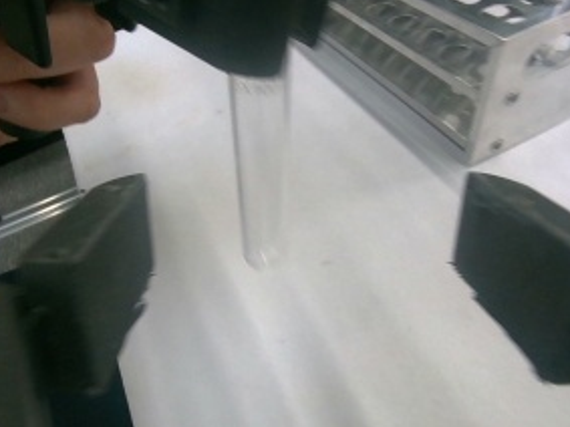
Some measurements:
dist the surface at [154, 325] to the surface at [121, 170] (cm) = 11.9
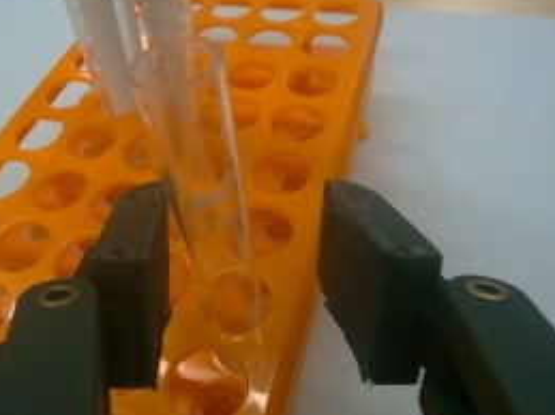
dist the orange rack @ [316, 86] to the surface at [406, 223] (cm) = 10.3
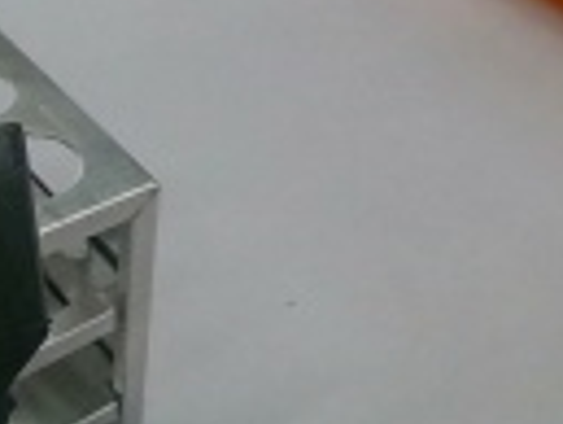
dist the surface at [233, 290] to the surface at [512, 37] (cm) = 17.7
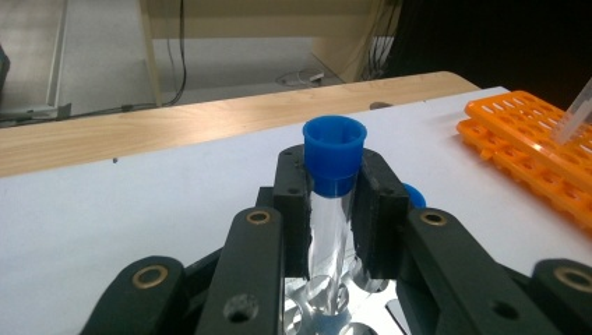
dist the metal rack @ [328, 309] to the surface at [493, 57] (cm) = 133.2
